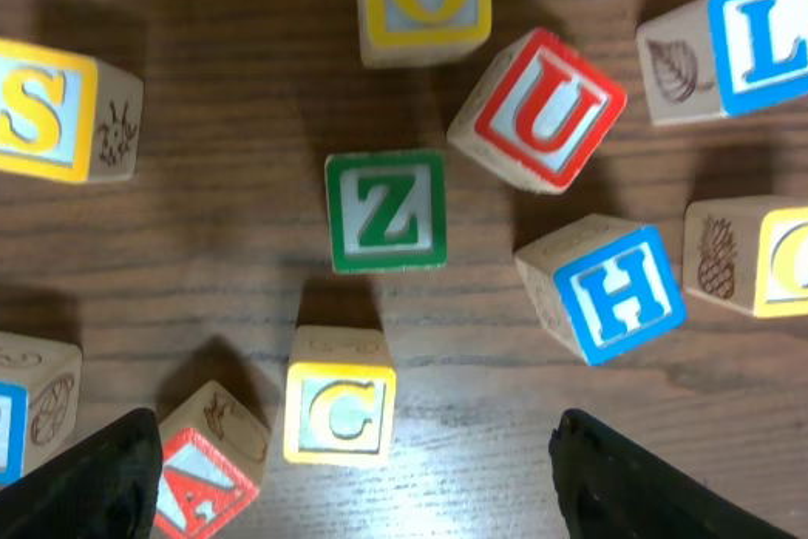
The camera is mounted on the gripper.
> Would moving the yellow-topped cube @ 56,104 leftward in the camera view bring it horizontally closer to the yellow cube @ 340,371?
no
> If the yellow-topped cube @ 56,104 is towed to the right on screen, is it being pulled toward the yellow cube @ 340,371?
yes
